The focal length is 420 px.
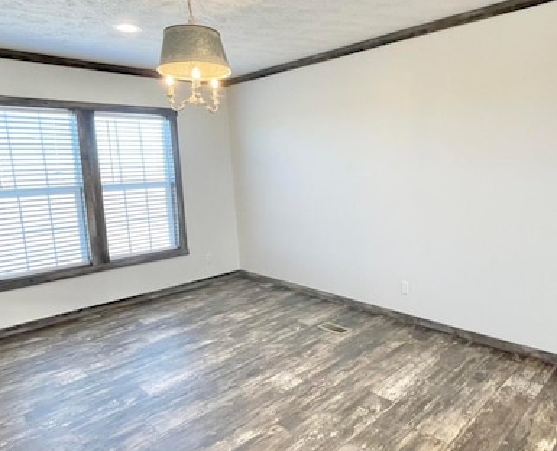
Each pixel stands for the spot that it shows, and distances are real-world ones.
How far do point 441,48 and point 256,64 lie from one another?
207 cm

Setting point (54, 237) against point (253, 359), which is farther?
point (54, 237)

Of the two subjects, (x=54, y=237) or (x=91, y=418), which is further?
(x=54, y=237)

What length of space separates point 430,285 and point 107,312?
3297mm

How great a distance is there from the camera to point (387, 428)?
2.37 meters

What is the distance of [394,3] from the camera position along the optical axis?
2.84m

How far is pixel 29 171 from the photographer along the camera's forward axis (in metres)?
4.18

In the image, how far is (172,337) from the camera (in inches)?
152

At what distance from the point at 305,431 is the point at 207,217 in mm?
3454

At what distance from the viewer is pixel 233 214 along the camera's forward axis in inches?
224

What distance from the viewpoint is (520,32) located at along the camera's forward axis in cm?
275

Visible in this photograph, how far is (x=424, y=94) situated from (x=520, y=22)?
2.76ft

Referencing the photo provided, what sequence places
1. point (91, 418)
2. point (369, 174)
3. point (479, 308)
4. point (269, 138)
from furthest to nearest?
point (269, 138) → point (369, 174) → point (479, 308) → point (91, 418)

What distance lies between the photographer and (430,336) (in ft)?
11.5

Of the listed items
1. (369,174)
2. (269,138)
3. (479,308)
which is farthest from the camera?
(269,138)

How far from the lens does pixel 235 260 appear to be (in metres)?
5.78

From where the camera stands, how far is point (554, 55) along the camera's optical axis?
261 cm

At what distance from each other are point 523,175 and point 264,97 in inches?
121

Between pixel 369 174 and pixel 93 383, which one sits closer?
pixel 93 383

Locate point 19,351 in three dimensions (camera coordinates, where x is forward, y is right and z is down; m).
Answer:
(3.81, -2.18, 1.07)

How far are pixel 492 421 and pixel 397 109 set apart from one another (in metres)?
2.51

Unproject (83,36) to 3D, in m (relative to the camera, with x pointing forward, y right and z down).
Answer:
(3.55, -1.58, -1.55)

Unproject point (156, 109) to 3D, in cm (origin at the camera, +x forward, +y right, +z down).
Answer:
(490, -136, -134)
